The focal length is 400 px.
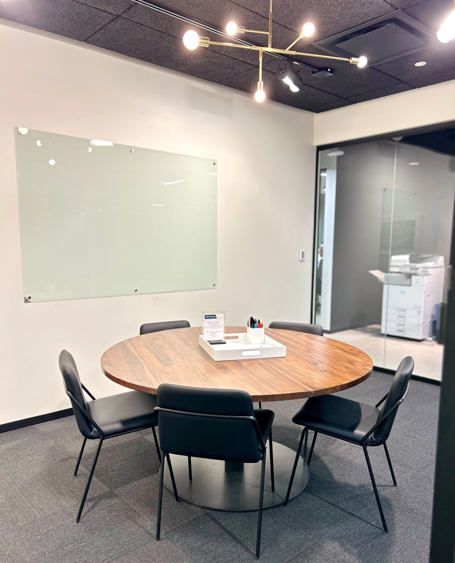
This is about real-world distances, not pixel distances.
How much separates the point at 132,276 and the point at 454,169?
132 inches

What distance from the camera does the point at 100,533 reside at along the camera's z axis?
2.02 meters

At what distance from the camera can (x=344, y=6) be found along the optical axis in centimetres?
265

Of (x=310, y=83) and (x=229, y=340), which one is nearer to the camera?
(x=229, y=340)

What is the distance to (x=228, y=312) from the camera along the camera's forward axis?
14.5ft

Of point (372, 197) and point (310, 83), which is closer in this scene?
point (310, 83)

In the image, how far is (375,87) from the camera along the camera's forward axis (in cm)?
417

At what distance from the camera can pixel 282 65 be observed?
9.98 ft

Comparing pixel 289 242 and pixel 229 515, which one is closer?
pixel 229 515

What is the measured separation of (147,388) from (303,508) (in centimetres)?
116

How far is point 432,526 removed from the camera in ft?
1.95

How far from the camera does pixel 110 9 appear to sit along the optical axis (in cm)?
270

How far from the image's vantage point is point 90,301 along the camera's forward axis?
3.47 m

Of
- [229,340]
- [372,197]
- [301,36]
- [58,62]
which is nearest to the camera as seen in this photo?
[301,36]

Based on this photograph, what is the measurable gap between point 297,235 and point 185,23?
286 centimetres

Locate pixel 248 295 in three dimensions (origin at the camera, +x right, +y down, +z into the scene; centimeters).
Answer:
(24, 16, 462)

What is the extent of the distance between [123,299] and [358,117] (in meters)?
3.41

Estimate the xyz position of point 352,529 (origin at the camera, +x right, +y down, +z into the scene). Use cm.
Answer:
(65, 128, 207)

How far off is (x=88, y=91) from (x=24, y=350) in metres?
2.17

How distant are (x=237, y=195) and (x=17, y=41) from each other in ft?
7.76

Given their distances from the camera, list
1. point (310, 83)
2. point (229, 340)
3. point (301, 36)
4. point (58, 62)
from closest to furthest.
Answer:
1. point (301, 36)
2. point (229, 340)
3. point (58, 62)
4. point (310, 83)

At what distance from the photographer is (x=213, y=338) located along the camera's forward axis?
2.56 m

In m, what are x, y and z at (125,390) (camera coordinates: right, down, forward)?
(-0.98, 1.04, 3.83)
